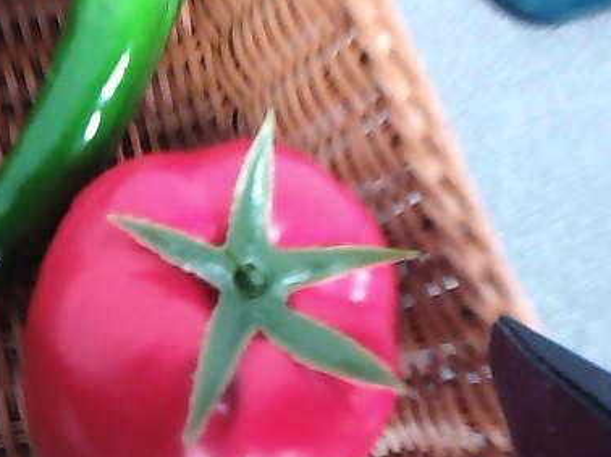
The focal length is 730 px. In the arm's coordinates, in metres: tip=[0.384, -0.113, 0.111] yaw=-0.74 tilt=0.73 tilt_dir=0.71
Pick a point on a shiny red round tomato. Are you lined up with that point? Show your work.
Shiny red round tomato: at (214, 344)
Going straight down, the gripper lands at: (226, 344)
Offset right in the picture ≈ -0.001 m
Offset up in the picture ≈ 0.000 m
Picture right, in the arm's axes = (cos(yaw), sin(yaw)) = (cos(-0.74), sin(-0.74)) = (0.738, -0.674)
Picture up, in the arm's axes = (-sin(yaw), cos(yaw)) = (0.674, 0.738)
Move = offset right × picture right + offset up × picture up = -0.001 × (0.738, -0.674) + 0.000 × (0.674, 0.738) = (-0.001, 0.001) m
New position = tip + move = (0.384, -0.113) + (-0.001, 0.001) = (0.383, -0.112) m
Distance to move = √((-0.001)² + 0.001²) = 0.001 m
Lined up (within 0.02 m)? 0.001 < 0.02, so yes
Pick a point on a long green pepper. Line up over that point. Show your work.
Long green pepper: at (42, 149)
Going straight down, the gripper lands at: (226, 344)
Offset right in the picture ≈ -0.039 m
Offset up in the picture ≈ 0.051 m
Picture right, in the arm's axes = (cos(yaw), sin(yaw)) = (cos(-0.74), sin(-0.74)) = (0.738, -0.674)
Picture up, in the arm's axes = (-sin(yaw), cos(yaw)) = (0.674, 0.738)
Move = offset right × picture right + offset up × picture up = -0.039 × (0.738, -0.674) + 0.051 × (0.674, 0.738) = (0.006, 0.064) m
New position = tip + move = (0.384, -0.113) + (0.006, 0.064) = (0.390, -0.049) m
Distance to move = √(0.006² + 0.064²) = 0.064 m
Lined up before moving (within 0.02 m)? 0.064 ≥ 0.02, so no
